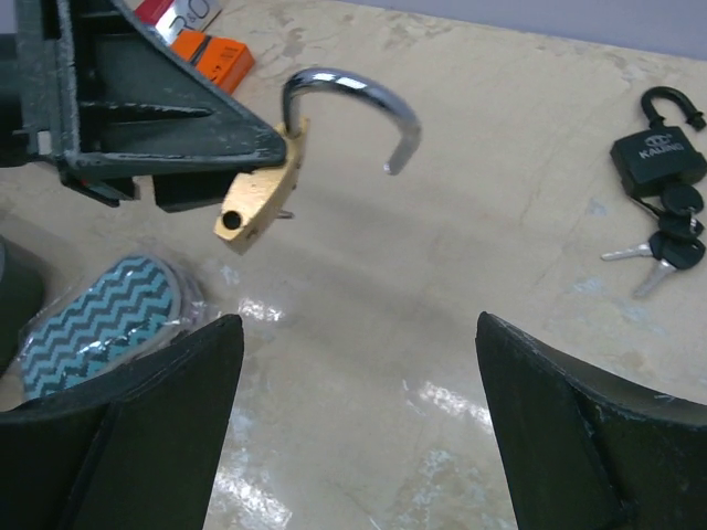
Question: What distance is the spot at pixel x=190, y=71 from the camera at?
Answer: about 18.0 cm

Question: What's the camera's distance to the spot at pixel x=631, y=91?
Answer: about 39.2 cm

Question: what depth is the spot at pixel x=185, y=140 at
Answer: about 18.0 cm

Question: Estimate the real-world distance between the spot at pixel x=252, y=328 and the spot at pixel x=190, y=71.
Answer: about 24.3 cm

Question: Camera distance of the spot at pixel x=544, y=166?
Answer: about 38.2 cm

Question: Along the viewing direction, how far away is the spot at pixel x=288, y=325?
Answer: about 37.5 cm

